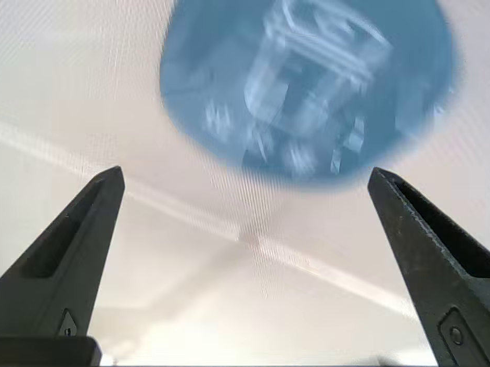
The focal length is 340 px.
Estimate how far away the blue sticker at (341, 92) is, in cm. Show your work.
Actual size ≈ 10.9 cm
Endpoints: (161, 92), (449, 92)
Size in the image = 449 − 161 = 288 px
Distance from the camera = focal length × actual size / size in the image = 340 × 10.9 / 288 = 12.9 cm
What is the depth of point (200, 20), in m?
0.115
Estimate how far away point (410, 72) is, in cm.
11.5
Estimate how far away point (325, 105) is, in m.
0.134
